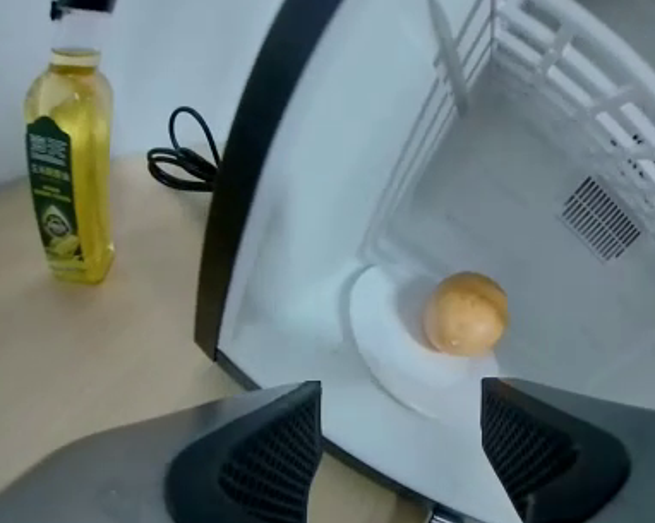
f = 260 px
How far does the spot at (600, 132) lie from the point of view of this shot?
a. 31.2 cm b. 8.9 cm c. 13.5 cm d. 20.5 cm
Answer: b
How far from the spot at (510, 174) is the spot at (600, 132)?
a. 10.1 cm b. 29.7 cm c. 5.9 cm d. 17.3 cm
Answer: a
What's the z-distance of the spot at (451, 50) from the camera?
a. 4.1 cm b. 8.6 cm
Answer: b
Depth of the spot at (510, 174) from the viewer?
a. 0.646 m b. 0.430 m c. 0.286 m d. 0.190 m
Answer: d
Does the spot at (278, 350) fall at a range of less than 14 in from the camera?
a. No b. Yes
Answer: b
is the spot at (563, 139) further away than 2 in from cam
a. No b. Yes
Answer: b
